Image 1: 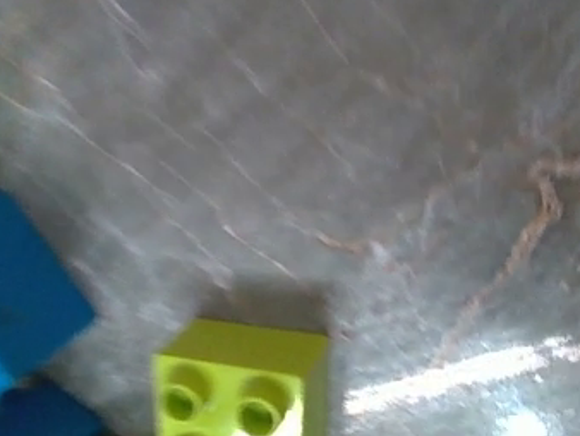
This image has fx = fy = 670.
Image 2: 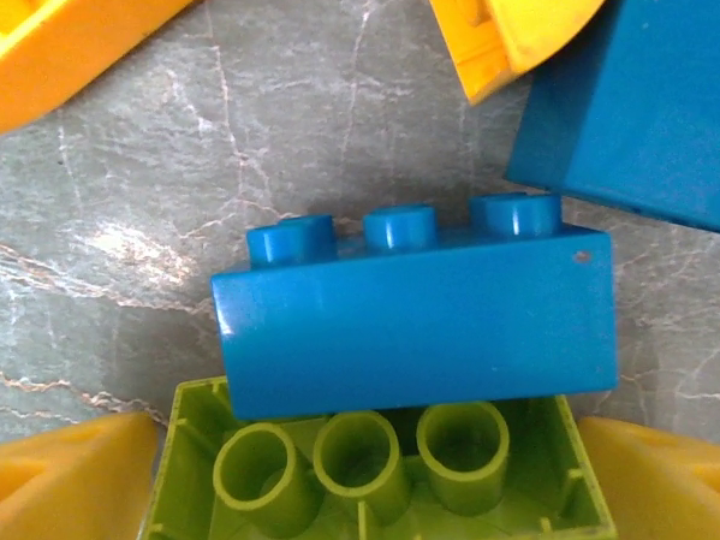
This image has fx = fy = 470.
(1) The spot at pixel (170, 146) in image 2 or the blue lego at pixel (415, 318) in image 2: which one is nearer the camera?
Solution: the blue lego at pixel (415, 318) in image 2
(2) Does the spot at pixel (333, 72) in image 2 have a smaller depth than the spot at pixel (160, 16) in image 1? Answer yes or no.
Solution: yes
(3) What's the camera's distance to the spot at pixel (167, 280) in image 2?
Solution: about 9.1 cm
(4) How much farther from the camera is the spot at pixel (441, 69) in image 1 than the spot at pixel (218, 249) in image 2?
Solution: 3.2 cm
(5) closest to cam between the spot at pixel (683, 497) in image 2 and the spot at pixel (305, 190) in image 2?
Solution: the spot at pixel (683, 497) in image 2
